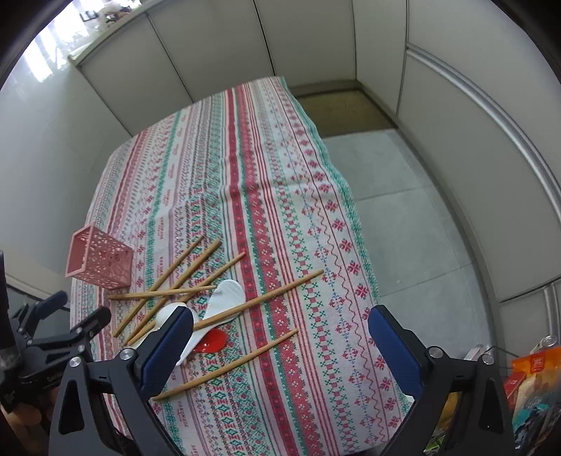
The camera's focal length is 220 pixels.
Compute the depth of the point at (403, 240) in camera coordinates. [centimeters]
55.9 cm
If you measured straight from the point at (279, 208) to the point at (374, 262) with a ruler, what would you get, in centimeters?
38.1 cm
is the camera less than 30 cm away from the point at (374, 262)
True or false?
False
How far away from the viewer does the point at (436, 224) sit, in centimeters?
55.4 cm
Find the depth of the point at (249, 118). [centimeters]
39.4 cm
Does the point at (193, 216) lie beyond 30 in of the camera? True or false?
False
